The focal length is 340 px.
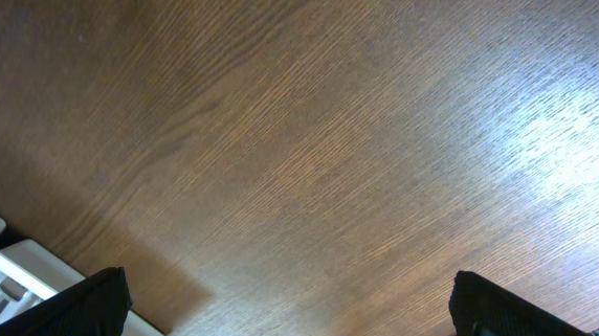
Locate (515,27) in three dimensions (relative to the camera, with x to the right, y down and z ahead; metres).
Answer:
(0.141, -0.092, 0.223)

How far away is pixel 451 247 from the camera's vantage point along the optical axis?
0.296 meters

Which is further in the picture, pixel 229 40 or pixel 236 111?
pixel 236 111

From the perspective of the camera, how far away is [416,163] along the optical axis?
0.876 feet

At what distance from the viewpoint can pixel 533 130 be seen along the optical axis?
250 millimetres

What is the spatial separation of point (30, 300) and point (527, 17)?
0.518m

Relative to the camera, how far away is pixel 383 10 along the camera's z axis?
8.86 inches

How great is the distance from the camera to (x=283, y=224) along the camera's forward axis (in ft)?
0.984

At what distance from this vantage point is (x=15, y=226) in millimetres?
327

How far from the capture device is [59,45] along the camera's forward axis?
25.0 cm

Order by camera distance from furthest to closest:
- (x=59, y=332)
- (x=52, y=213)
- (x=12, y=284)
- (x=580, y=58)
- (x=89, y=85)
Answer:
(x=12, y=284), (x=52, y=213), (x=89, y=85), (x=580, y=58), (x=59, y=332)

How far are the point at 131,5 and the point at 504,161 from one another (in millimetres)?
298

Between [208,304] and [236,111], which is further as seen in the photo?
[208,304]

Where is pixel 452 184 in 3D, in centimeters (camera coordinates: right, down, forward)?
(12.1, 1.3, 27.2)

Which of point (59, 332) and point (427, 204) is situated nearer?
point (59, 332)

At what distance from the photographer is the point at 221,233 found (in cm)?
31.0

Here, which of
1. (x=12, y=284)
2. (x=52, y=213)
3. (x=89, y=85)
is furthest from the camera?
(x=12, y=284)

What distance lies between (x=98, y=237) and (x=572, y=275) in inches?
16.91

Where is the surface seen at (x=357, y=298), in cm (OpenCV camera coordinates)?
(5.5, 12.5, 32.8)

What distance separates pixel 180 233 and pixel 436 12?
27.4cm

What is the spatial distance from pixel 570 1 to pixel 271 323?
35.7cm

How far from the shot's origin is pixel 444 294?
31.7 cm

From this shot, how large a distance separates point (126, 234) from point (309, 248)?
17.5cm
